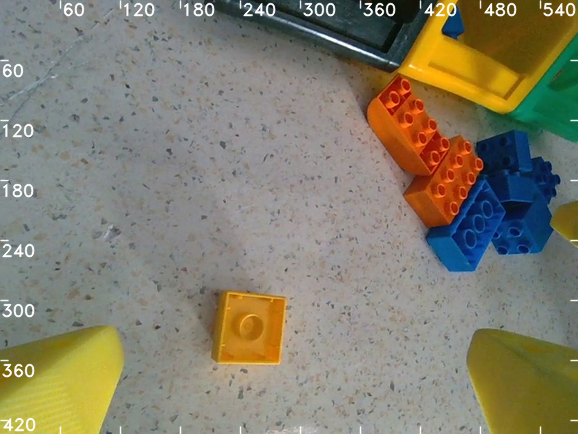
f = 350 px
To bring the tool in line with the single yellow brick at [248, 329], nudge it left.
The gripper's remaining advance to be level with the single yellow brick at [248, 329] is 55 millimetres.
